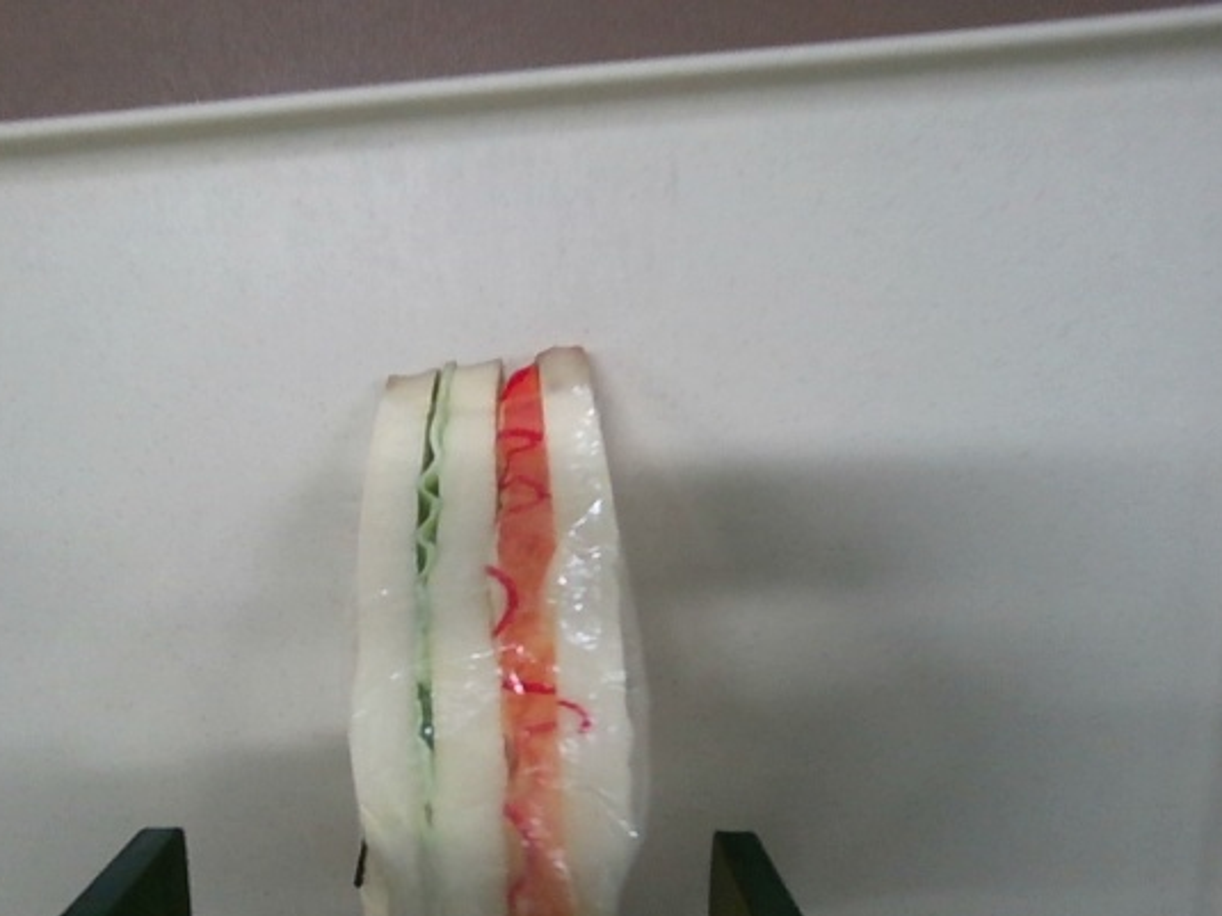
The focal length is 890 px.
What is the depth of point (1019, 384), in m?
0.196
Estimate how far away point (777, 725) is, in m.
0.218
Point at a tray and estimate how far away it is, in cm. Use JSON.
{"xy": [926, 458], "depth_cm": 20.1}
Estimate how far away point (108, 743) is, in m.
0.227
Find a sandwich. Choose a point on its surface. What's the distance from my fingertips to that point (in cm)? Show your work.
Where the fingertips would meet: at (456, 844), depth ≈ 16.3 cm
Sandwich: at (499, 734), depth ≈ 13.6 cm
Forward = object depth − fingertip depth = 13.6 − 16.3 = -2.7 cm
Right of the fingertips ≈ 0.9 cm
Down from the fingertips ≈ -2.6 cm
Distance = √(forward² + right² + down²) = √((-2.7)² + 0.9² + (-2.6)²) = 3.9 cm
